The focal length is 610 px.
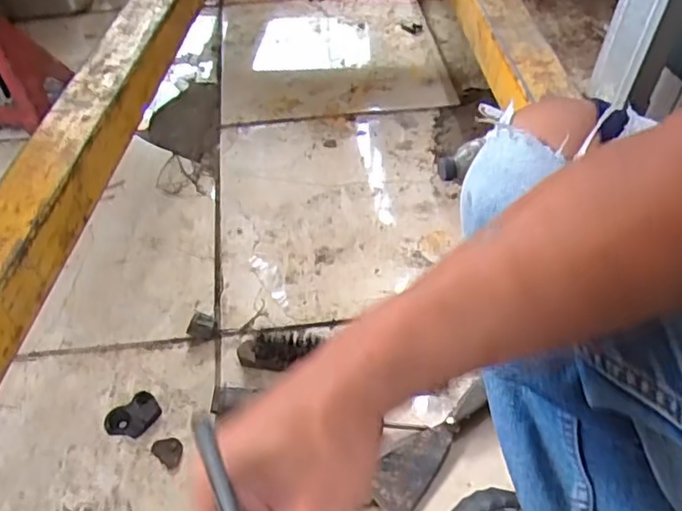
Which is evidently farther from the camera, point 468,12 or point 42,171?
point 468,12

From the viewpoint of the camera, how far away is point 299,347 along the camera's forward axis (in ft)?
2.214

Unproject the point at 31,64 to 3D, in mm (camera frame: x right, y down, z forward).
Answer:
(-463, -286, 907)

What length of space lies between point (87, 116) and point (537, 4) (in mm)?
948

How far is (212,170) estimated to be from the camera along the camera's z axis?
0.901 metres

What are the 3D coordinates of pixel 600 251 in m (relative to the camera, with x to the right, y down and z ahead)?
(0.115, -0.002, 0.268)

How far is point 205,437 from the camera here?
242mm

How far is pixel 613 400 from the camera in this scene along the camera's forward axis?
12.74 inches

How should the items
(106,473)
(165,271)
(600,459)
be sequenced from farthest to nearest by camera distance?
1. (165,271)
2. (106,473)
3. (600,459)

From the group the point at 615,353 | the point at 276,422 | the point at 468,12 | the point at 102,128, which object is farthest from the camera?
the point at 468,12

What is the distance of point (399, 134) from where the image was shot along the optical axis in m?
0.965

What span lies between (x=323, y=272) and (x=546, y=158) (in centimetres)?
47.5

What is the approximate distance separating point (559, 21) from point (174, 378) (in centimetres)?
100.3

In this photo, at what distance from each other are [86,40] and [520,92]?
0.779 meters

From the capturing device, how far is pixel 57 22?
107.9 cm

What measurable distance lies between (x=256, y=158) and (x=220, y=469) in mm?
714

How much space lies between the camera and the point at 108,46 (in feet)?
2.584

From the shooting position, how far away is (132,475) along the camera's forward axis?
2.015 ft

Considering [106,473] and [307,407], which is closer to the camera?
[307,407]

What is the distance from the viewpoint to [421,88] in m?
1.060

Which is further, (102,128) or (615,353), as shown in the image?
(102,128)

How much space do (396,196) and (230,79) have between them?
0.365 metres

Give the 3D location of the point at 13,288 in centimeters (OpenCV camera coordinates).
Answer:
(-30.6, 3.1, 56.7)
